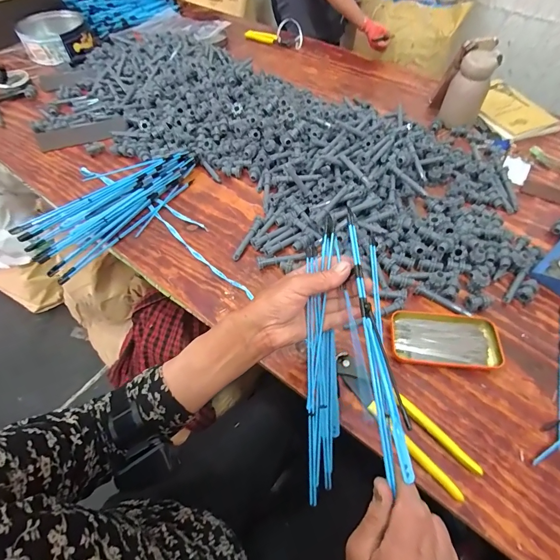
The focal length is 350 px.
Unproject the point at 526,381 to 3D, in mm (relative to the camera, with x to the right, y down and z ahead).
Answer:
(333, 138, 473)

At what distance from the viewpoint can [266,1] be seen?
227.3cm

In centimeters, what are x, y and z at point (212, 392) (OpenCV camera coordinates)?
(-7.4, 12.3, 38.4)

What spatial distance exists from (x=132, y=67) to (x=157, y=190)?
50.0 centimetres

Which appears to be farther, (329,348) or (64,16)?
(64,16)

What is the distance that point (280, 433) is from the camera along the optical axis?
0.588 metres

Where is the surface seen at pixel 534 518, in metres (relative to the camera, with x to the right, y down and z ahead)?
(0.283, 0.266, 0.389)

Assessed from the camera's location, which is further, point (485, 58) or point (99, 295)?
point (99, 295)

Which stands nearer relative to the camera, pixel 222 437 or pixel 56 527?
pixel 56 527

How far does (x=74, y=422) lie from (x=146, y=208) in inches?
17.25

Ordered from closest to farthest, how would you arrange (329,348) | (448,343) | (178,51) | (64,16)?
1. (329,348)
2. (448,343)
3. (178,51)
4. (64,16)

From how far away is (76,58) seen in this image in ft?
3.411

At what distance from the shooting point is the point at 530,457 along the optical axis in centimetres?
42.2

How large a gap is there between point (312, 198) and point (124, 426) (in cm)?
46.9

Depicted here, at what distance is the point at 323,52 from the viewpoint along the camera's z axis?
3.681 ft

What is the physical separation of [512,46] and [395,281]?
1.726m

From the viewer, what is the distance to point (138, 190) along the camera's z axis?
2.162 ft

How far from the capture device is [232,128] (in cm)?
75.5

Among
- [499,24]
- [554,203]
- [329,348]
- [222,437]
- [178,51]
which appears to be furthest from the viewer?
[499,24]

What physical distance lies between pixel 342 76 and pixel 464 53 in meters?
0.351

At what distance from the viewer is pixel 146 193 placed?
0.664 metres

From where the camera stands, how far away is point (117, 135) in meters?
0.799

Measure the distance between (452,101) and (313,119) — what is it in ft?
1.120
